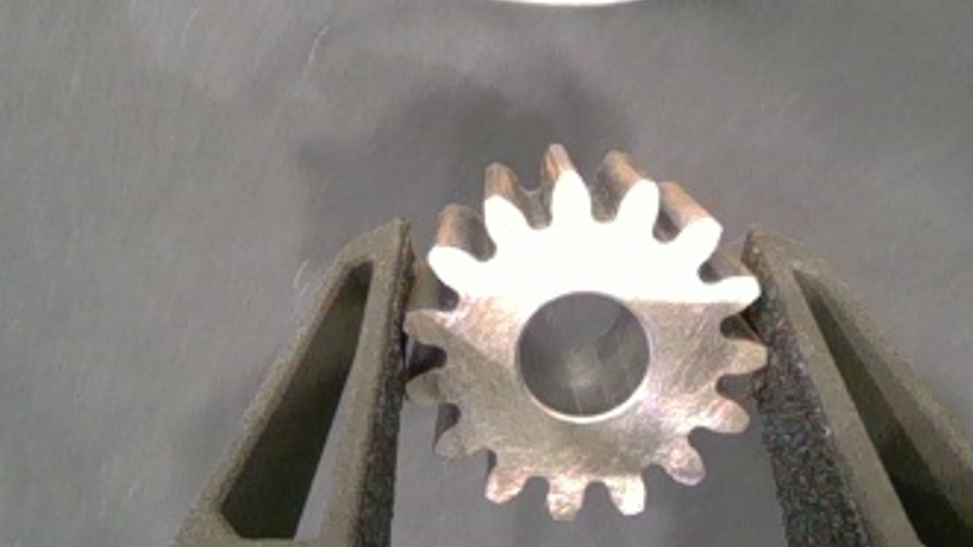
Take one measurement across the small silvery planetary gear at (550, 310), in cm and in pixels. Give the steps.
Real size ≈ 3.8 cm
Opposite edges: (445, 212), (690, 441)
Apparent size = √((690 − 445)² + (441 − 212)²) = 335 px
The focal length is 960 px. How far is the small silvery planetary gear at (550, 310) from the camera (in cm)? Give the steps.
Depth = focal length × real size / apparent size = 960 × 3.8 / 335 = 10.9 cm
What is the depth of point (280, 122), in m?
0.176
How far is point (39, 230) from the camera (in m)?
0.174
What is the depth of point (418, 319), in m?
0.105
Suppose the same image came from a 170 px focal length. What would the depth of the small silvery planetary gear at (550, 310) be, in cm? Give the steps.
Depth = focal length × real size / apparent size = 170 × 3.8 / 335 = 1.9 cm
